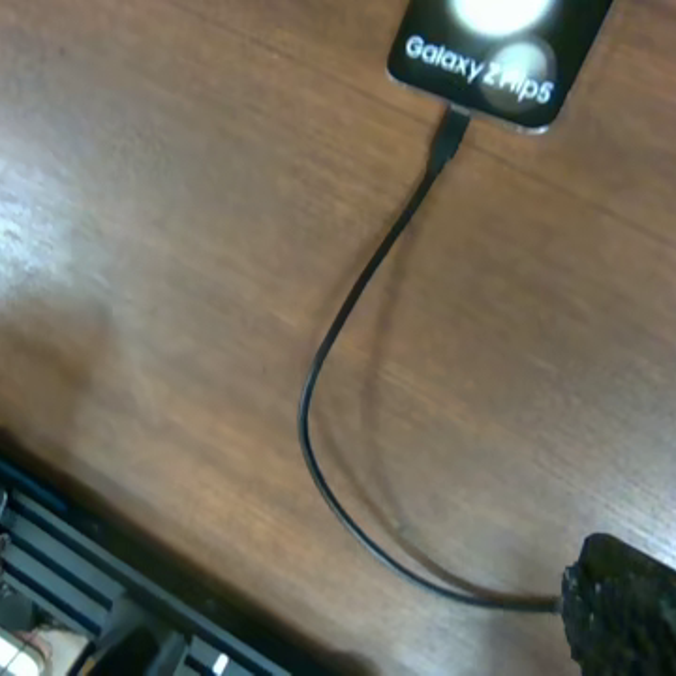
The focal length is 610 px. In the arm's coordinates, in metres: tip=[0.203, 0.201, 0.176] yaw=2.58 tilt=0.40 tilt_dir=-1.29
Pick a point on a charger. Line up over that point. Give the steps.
Charger: at (307, 406)
Going straight down, the gripper lands at: (418, 350)
Gap right in the picture ≈ -0.051 m
Gap up in the picture ≈ -0.031 m
Picture right, in the arm's axes = (cos(yaw), sin(yaw)) = (cos(2.58), sin(2.58)) = (-0.846, 0.533)
Picture up, in the arm's axes = (-sin(yaw), cos(yaw)) = (-0.533, -0.846)
Move = gap right × picture right + gap up × picture up = -0.051 × (-0.846, 0.533) + (-0.031) × (-0.533, -0.846) = (0.060, -0.001) m
Goal = tip + move = (0.203, 0.201) + (0.060, -0.001) = (0.263, 0.200) m
Length of the move = √(0.060² + (-0.001)²) = 0.060 m
Lined up before moving (within 0.02 m)? 0.060 ≥ 0.02, so no
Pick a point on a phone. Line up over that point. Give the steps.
Phone: at (500, 46)
Going straight down, the gripper lands at: (418, 350)
Gap right in the picture ≈ 0.028 m
Gap up in the picture ≈ 0.122 m
Picture right, in the arm's axes = (cos(yaw), sin(yaw)) = (cos(2.58), sin(2.58)) = (-0.846, 0.533)
Picture up, in the arm's axes = (-sin(yaw), cos(yaw)) = (-0.533, -0.846)
Move = gap right × picture right + gap up × picture up = 0.028 × (-0.846, 0.533) + 0.122 × (-0.533, -0.846) = (-0.089, -0.088) m
Goal = tip + move = (0.203, 0.201) + (-0.089, -0.088) = (0.114, 0.113) m
Length of the move = √((-0.089)² + (-0.088)²) = 0.125 m
Lined up before moving (within 0.02 m)? 0.125 ≥ 0.02, so no
